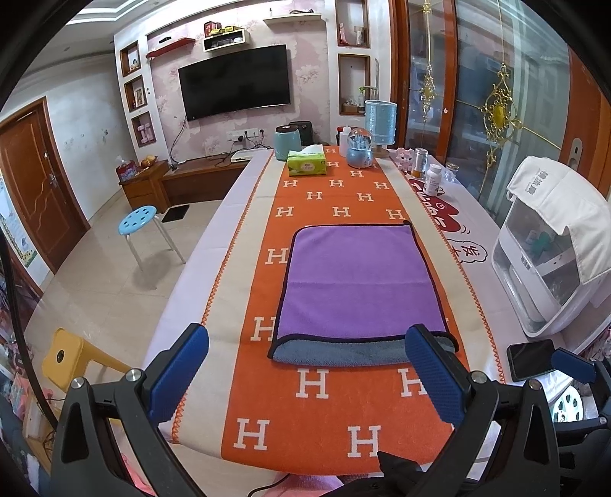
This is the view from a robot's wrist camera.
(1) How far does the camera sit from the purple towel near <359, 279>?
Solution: Depth: 43.9cm.
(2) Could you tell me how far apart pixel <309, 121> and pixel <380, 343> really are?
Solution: roughly 228.4cm
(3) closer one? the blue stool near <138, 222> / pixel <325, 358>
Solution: The nearer one is pixel <325, 358>.
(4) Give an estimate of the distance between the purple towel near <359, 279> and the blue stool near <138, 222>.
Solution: Roughly 144.7cm in a straight line.
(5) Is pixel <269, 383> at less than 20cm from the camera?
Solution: No
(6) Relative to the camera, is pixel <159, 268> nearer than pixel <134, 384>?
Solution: No
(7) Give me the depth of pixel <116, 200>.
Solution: 272.9cm, roughly.
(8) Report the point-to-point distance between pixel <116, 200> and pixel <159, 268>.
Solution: Around 233.7cm.
